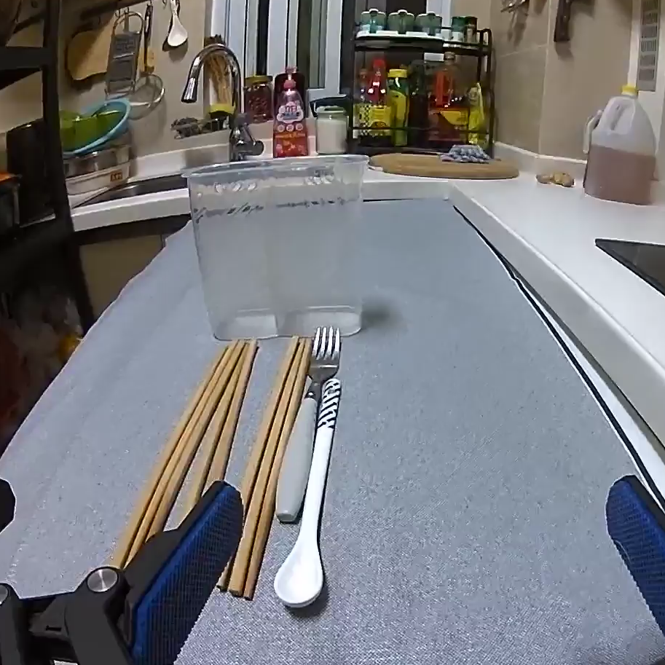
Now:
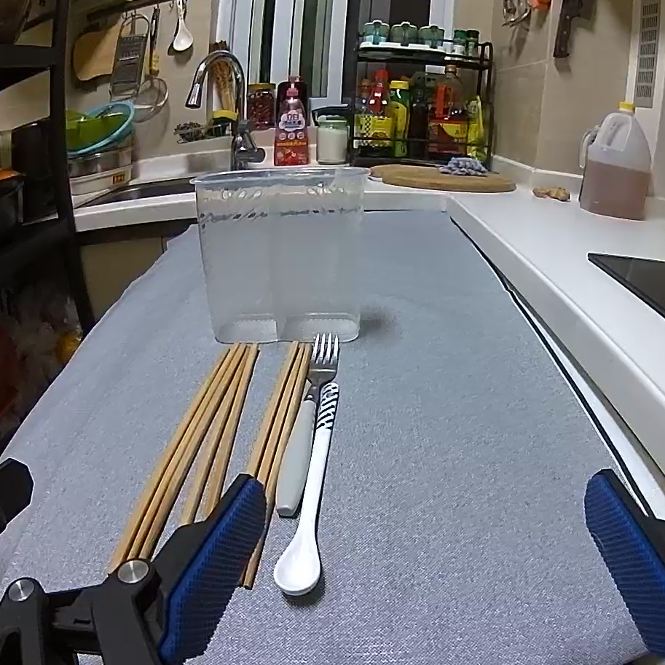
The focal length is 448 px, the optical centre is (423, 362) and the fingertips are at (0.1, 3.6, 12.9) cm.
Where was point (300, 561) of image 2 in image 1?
[301, 570]
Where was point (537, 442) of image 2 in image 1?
[550, 437]
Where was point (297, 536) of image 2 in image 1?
[298, 543]
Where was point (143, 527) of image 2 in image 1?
[139, 536]
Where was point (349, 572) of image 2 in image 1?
[354, 581]
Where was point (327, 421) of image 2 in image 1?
[329, 419]
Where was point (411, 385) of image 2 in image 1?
[417, 380]
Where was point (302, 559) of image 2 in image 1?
[304, 568]
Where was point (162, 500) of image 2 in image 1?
[159, 506]
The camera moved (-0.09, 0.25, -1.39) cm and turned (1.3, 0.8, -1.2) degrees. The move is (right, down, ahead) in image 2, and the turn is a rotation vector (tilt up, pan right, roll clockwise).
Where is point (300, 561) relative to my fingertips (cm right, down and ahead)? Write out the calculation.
Same point in image 1: (301, 570)
Lens distortion: noticeable, but triangulation still works here
Without the rotation = (301, 570) rotated by (-1.3, -0.8, 1.2) degrees = (288, 581)
Parallax in y = 581 - 561 = 20 px
Pixels from centre = 581 - 362 = 219 px
Depth = (focal length × move down - pixels from centre × move ahead) / parallax = (448 × 0.25 - 219 × (-1.39)) / 20 = (112 - (-304.41)) / 20 = 416.41 / 20 = 20.8 cm
Right of the camera ≈ -6.3 cm
Down from the camera ≈ 10.2 cm
Offset = (right, down, depth) - fingertips = (-6.3, 10.2, 20.8) - (0.1, 3.6, 12.9) = (-6.4, 6.6, 7.9) cm
Would the fingertips close on that exact spot? no
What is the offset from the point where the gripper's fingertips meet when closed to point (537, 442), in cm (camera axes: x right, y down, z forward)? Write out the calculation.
Same point in image 1: (550, 437)
Lens distortion: small
Without the rotation = (550, 437) rotated by (-1.3, -0.8, 1.2) degrees = (542, 450)
Parallax in y = 450 - 442 = 8 px, too small to triangulate
Depth by eye ≈ 30.2 cm
Right of the camera ≈ 8.0 cm
Down from the camera ≈ 5.6 cm
Offset = (right, down, depth) - fingertips = (8.0, 5.6, 30.2) - (0.1, 3.6, 12.9) = (7.9, 2.0, 17.3) cm
Would the fingertips close on that exact spot? no
